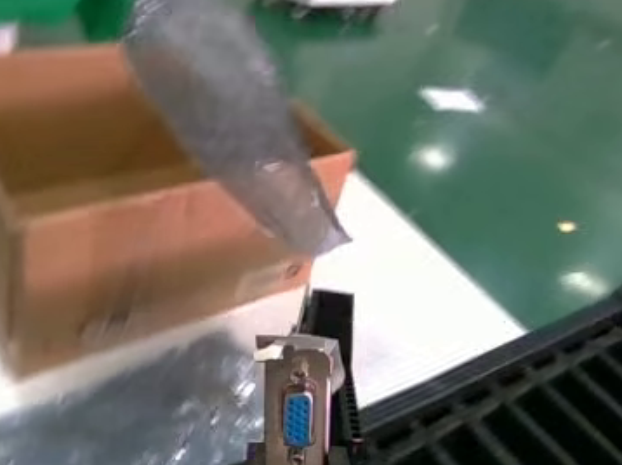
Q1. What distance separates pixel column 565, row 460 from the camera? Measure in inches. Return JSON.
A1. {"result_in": 18.0}

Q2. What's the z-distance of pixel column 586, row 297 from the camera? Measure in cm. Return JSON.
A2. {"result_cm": 207.8}

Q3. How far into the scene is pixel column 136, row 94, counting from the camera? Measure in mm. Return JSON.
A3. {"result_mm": 710}

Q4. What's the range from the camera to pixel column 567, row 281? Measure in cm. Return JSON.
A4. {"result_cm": 211.8}

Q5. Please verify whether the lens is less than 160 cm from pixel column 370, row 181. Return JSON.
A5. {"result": false}

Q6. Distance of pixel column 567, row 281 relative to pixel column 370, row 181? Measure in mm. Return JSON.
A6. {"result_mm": 677}

